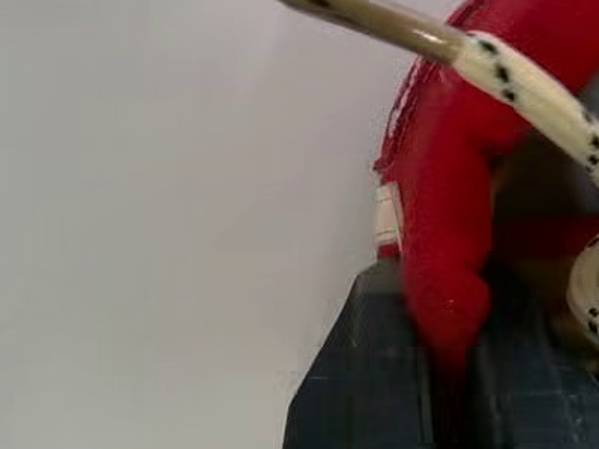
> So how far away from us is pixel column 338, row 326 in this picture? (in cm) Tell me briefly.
Pixel column 338, row 326 sits 6.9 cm from the camera.
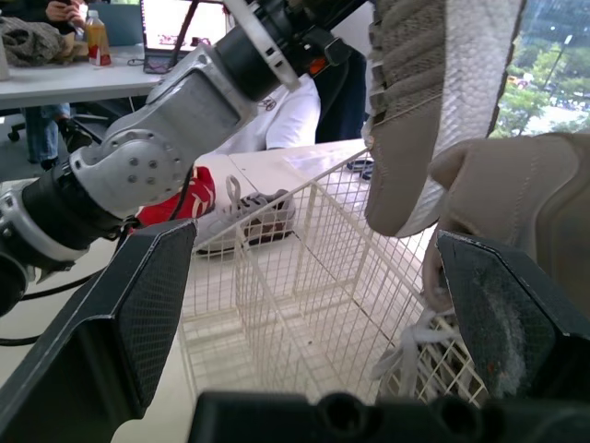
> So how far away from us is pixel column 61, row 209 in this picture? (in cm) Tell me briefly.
Pixel column 61, row 209 sits 22.7 cm from the camera.
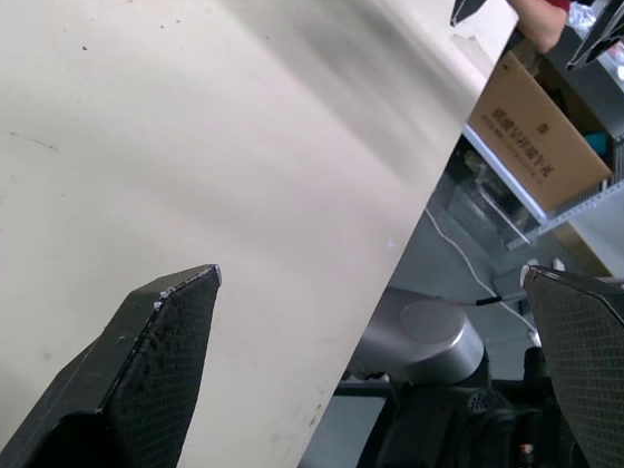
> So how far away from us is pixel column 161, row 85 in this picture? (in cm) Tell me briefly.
Pixel column 161, row 85 sits 19.5 cm from the camera.
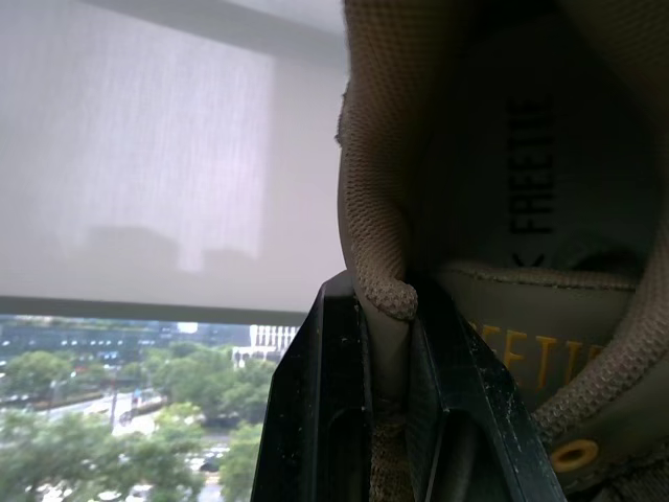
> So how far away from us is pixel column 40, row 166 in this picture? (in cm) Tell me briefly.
Pixel column 40, row 166 sits 67.7 cm from the camera.
